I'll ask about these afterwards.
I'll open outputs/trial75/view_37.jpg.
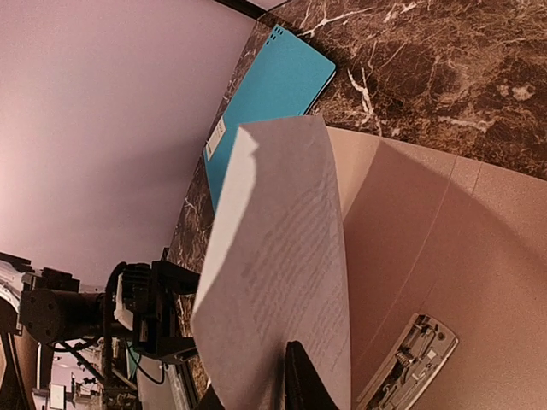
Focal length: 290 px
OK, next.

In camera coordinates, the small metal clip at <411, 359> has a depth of 15.8 centimeters.
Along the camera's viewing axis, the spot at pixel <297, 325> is 9.2 centimeters out.
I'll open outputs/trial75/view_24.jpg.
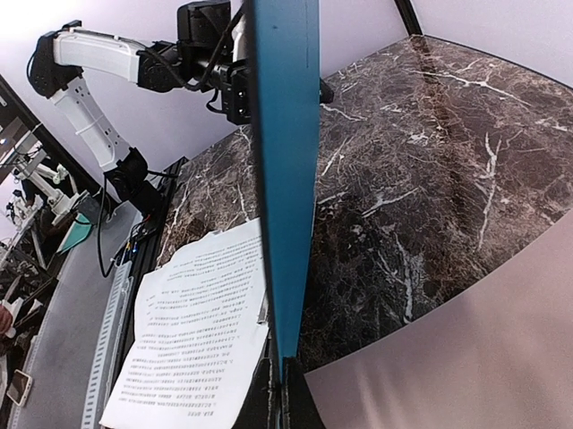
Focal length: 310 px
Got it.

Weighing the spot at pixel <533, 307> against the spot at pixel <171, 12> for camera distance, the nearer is the spot at pixel <533, 307>.
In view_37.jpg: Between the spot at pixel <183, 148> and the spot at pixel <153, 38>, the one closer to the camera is the spot at pixel <153, 38>.
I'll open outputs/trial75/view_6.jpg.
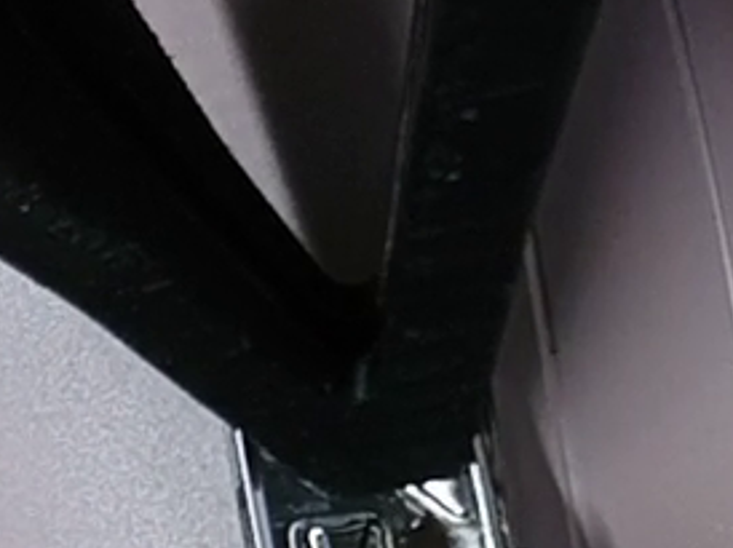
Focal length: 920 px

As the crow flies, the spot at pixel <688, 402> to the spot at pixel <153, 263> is 5.4 centimeters.
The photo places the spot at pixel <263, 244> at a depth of 8.2 centimeters.
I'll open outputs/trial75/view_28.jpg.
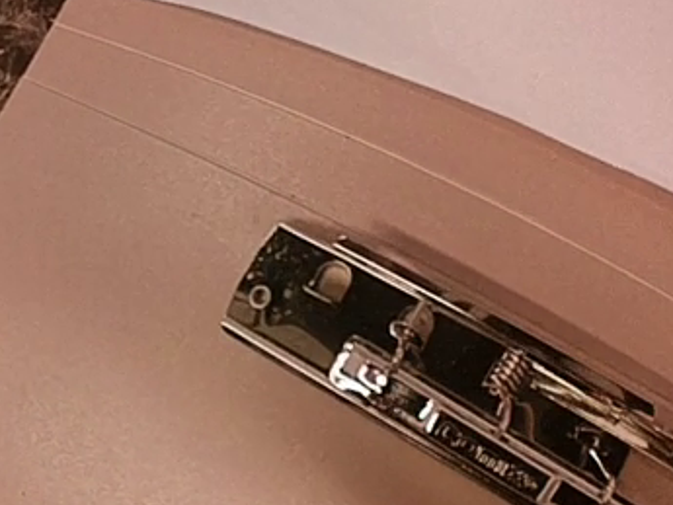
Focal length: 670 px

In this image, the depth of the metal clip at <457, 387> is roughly 14.0 centimeters.
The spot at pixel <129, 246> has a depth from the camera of 17.3 centimeters.
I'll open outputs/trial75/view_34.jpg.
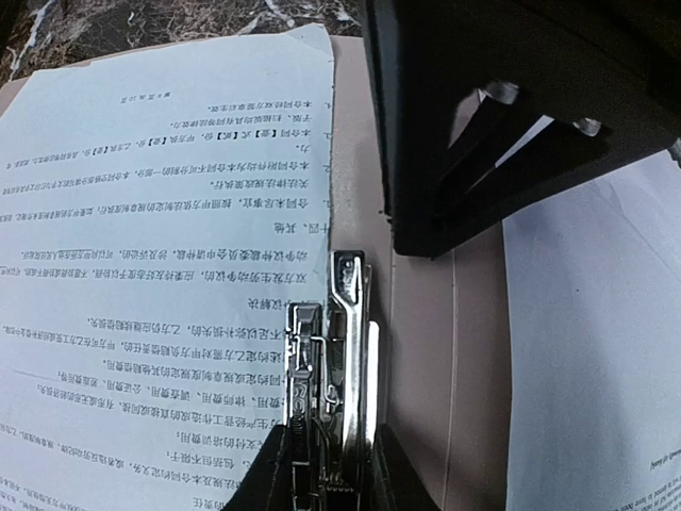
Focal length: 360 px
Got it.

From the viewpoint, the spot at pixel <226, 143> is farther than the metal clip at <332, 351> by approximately 2.5 centimeters.
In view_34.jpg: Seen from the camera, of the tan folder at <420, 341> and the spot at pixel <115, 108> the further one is the spot at pixel <115, 108>.
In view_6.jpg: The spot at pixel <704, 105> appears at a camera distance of 9.1 centimeters.
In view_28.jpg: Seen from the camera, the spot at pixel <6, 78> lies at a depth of 19.9 centimeters.
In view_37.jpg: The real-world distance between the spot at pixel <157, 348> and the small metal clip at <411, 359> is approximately 24.0 centimeters.
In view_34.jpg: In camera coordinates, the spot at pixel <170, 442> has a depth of 9.9 centimeters.
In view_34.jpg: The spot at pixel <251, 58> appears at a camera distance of 14.0 centimeters.
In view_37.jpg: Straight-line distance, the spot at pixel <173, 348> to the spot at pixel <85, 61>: 67.6 centimeters.
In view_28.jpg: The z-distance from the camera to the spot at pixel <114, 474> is 16.0 centimeters.
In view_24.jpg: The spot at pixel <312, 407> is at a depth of 6.4 centimeters.
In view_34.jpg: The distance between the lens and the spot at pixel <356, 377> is 10.0 centimeters.
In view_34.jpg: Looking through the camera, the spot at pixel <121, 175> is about 12.5 centimeters away.
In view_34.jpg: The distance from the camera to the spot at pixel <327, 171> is 12.5 centimeters.
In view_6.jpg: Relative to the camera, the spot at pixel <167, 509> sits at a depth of 9.9 centimeters.
